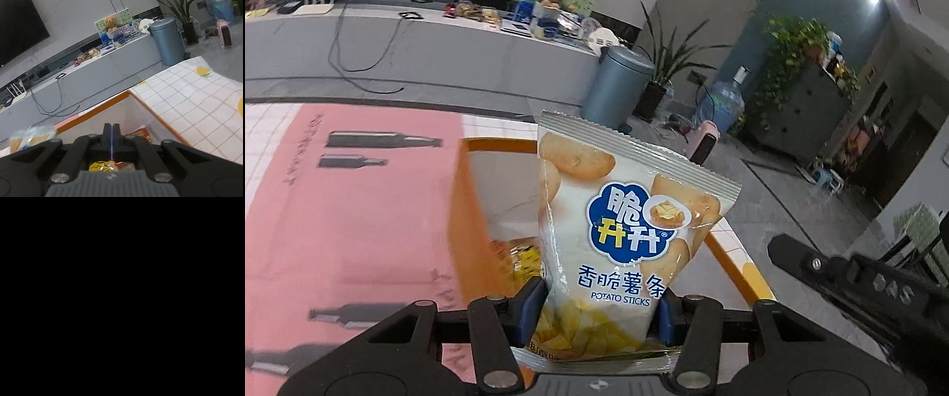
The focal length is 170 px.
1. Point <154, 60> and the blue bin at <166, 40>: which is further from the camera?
point <154, 60>
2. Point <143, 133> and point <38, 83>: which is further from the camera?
point <38, 83>
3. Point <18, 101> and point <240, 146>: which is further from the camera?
point <18, 101>
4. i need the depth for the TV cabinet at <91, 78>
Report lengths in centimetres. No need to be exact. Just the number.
154
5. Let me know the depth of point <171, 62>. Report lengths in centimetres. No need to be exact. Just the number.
147
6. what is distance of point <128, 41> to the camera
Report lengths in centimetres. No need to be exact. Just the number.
153
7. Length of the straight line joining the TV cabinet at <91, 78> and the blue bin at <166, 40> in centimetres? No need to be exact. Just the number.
73
